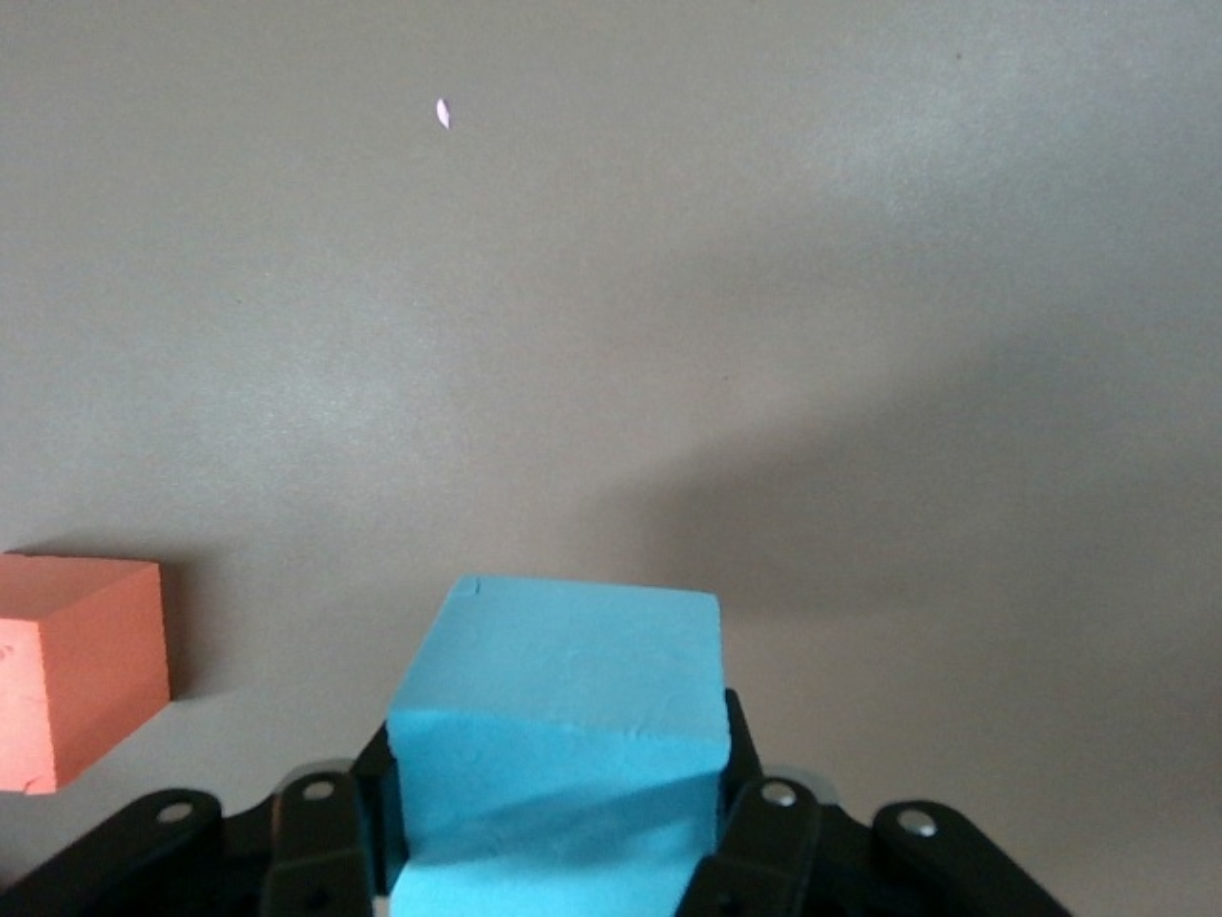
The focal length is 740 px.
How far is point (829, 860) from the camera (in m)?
0.106
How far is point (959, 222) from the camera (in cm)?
25.6
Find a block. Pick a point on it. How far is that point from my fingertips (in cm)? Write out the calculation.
Where the fingertips would meet: at (570, 746), depth ≈ 16.4 cm
Block: at (83, 631), depth ≈ 24.5 cm
Forward = object depth - fingertip depth = 24.5 - 16.4 = 8.1 cm
Right of the fingertips ≈ -16.8 cm
Down from the fingertips ≈ -0.7 cm
Straight-line distance = sqrt(forward^2 + right^2 + down^2) = sqrt(8.1^2 + (-16.8)^2 + (-0.7)^2) = 18.7 cm
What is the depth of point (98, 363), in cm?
26.9
